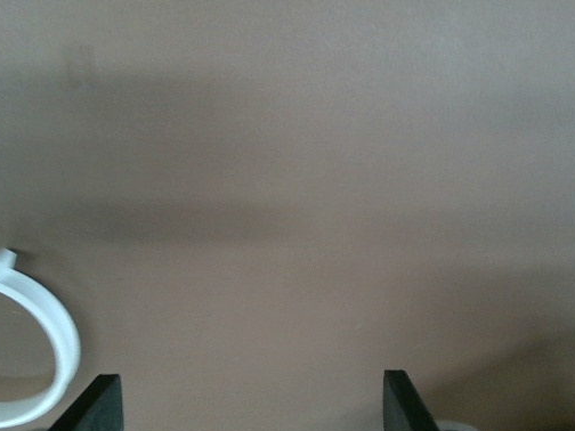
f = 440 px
Quick one: depth of pixel (503, 276)? Use a full sentence.
The distance between the lens and pixel (503, 276) is 398mm.
For this photo, is pixel (138, 92) or pixel (374, 245) closer to the camera? Use a full sentence.
The nearer to the camera, of pixel (138, 92) and pixel (374, 245), is pixel (138, 92).
Which of these is closer to the viewer: pixel (342, 315) or pixel (317, 130)? Use a full sentence.
Of pixel (342, 315) and pixel (317, 130), the lower depth value goes to pixel (317, 130).
What's the distance from my viewpoint to pixel (411, 152)? Use a full sentence.
Pixel (411, 152) is at a depth of 354mm.
what depth is pixel (379, 312) at
Use a full sentence.
In camera coordinates, pixel (379, 312) has a depth of 405mm.
